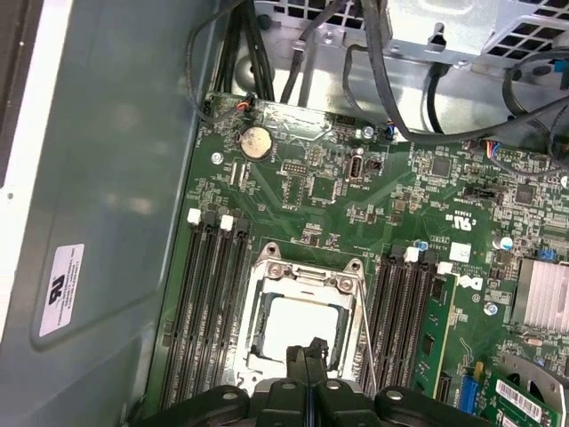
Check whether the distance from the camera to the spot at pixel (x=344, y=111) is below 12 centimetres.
no
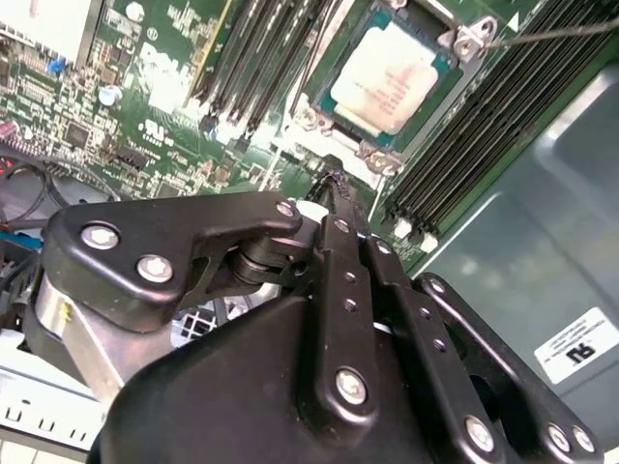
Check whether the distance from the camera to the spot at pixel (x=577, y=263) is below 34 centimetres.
yes
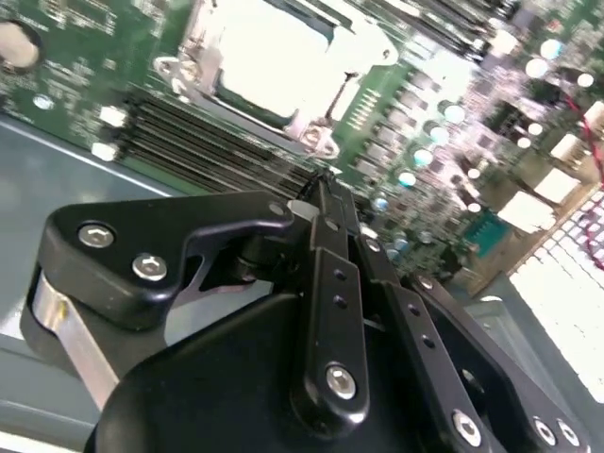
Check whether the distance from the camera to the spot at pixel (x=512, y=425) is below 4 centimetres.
no
